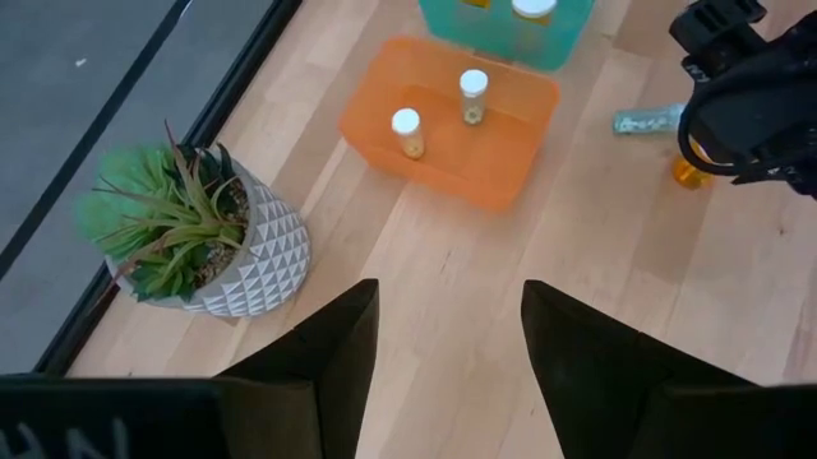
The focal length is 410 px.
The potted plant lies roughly 25 cm from the fingertips.
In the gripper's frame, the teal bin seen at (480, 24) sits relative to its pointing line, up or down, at 12 cm up.
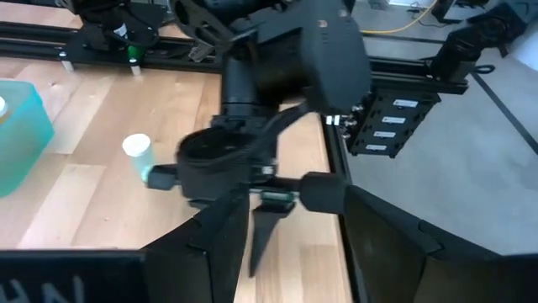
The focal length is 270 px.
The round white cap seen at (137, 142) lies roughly 24 cm from the fingertips.
